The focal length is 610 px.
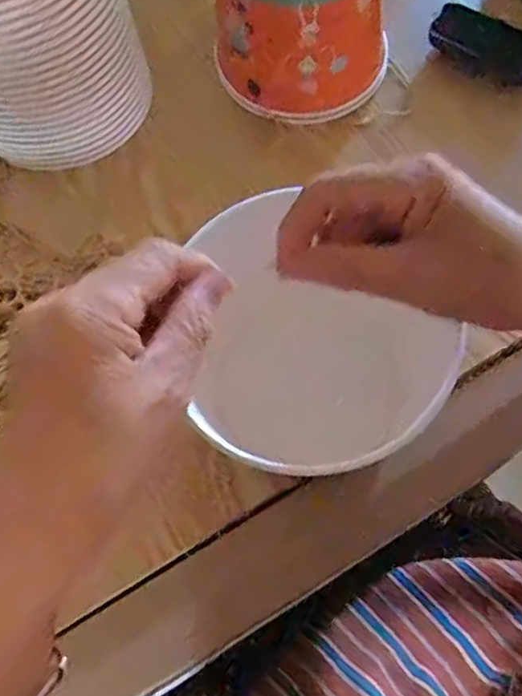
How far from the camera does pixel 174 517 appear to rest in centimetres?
43.5

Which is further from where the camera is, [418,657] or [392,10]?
[392,10]

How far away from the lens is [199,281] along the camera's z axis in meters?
0.26

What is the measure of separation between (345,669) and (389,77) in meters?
0.47

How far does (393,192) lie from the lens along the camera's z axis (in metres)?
0.24

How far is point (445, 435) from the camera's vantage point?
0.45 metres

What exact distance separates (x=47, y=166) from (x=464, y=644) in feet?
1.55

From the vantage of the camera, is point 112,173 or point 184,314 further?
point 112,173

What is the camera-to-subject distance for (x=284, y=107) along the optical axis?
0.52 meters

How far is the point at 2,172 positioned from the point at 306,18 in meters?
0.29

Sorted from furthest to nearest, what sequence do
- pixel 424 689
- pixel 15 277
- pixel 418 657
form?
pixel 15 277, pixel 418 657, pixel 424 689

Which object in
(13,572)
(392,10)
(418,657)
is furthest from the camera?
(392,10)

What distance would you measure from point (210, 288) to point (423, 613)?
0.25 metres

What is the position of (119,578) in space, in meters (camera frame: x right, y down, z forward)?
(-0.091, 0.148, 0.426)

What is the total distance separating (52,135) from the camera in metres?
0.51

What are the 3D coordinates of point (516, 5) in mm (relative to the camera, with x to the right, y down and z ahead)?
(252, -339, 549)

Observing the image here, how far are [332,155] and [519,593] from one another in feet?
1.21

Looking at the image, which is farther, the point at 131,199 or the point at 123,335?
the point at 131,199

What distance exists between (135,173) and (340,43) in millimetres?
202

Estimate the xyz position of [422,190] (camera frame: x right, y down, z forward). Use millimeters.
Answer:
(66, -65, 240)

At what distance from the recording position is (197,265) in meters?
0.26

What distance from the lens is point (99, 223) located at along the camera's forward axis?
0.50 meters

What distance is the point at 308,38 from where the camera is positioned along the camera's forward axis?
0.45m
